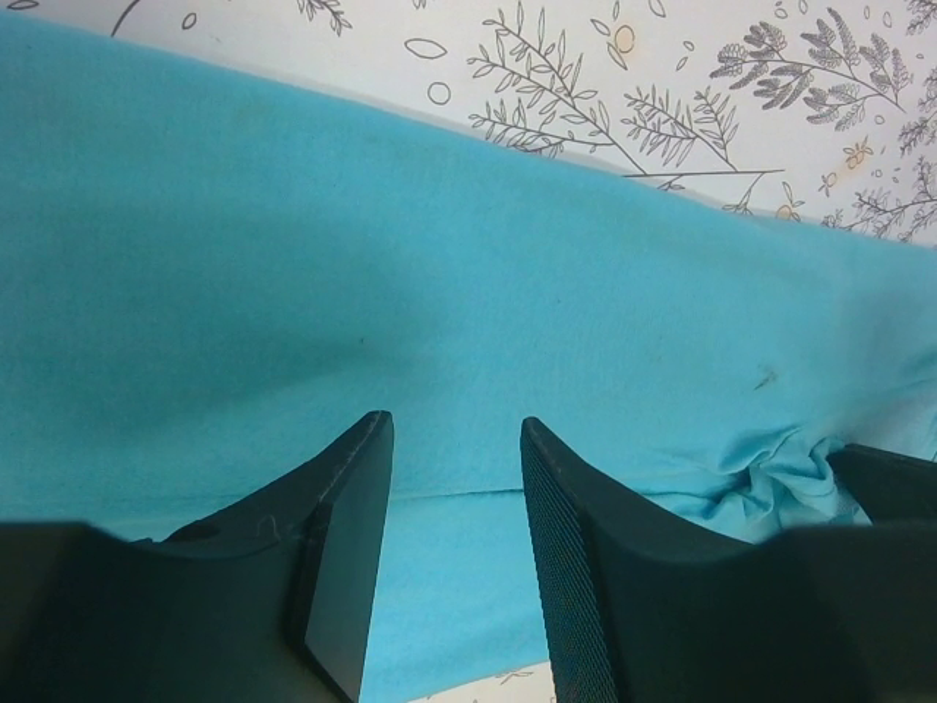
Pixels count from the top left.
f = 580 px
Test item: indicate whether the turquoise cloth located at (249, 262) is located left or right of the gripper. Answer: left
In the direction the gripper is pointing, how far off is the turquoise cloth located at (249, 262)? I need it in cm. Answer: 3.2
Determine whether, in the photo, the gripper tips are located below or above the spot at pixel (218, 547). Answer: above
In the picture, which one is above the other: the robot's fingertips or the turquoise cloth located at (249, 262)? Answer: the turquoise cloth located at (249, 262)
